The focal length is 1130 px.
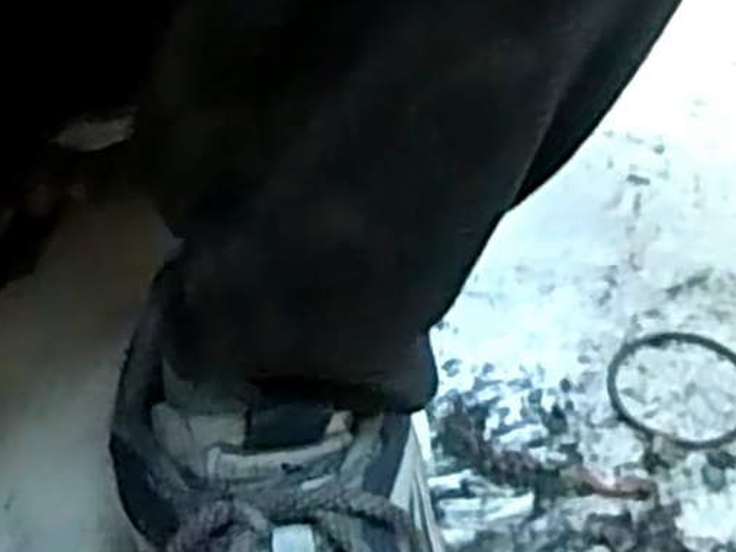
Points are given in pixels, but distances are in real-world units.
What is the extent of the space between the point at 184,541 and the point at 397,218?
0.454 ft

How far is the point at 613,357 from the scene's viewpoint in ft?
1.53

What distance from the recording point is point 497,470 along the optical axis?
0.43m

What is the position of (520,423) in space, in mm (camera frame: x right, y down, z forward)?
(59, 58, 444)

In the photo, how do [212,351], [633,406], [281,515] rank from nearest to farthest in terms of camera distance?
[212,351], [281,515], [633,406]

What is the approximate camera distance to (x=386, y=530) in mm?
322

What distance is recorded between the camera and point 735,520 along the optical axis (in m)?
0.41

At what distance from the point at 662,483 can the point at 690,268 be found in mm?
114

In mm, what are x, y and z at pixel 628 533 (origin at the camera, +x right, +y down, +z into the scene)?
(92, 92, 408)

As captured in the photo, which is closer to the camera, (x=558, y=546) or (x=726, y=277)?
(x=558, y=546)

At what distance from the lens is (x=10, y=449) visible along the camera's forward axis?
0.44 m

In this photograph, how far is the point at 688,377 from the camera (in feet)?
1.51

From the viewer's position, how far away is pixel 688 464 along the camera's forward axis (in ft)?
1.41

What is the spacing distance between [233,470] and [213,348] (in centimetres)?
4.7

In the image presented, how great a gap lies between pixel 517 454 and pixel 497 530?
3.4 centimetres

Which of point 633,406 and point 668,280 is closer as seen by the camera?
point 633,406

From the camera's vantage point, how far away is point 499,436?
43.9cm

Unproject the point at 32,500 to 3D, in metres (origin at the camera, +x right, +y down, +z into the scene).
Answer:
(-0.127, 0.085, 0.422)

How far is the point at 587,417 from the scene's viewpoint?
445mm

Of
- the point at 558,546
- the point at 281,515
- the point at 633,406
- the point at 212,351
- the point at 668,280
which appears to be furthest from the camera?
the point at 668,280

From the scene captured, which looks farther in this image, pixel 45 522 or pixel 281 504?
pixel 45 522

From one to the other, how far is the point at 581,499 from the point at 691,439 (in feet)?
0.17
